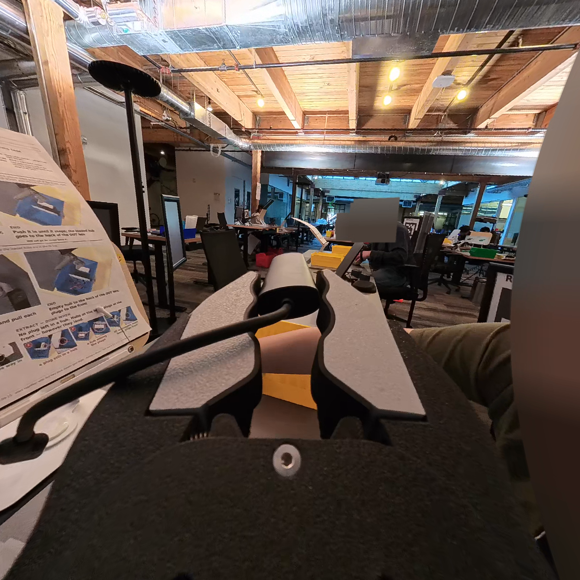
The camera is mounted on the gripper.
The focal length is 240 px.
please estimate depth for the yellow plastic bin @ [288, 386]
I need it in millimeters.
538 millimeters or so.
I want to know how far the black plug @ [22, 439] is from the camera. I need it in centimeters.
Approximately 8.0 centimeters.
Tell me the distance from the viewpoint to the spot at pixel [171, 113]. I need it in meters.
4.983 meters, roughly.
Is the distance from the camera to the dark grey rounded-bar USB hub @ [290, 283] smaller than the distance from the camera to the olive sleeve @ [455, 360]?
Yes
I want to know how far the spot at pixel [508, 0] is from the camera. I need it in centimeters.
Approximately 164.9 centimeters.
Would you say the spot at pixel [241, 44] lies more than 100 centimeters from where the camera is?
Yes
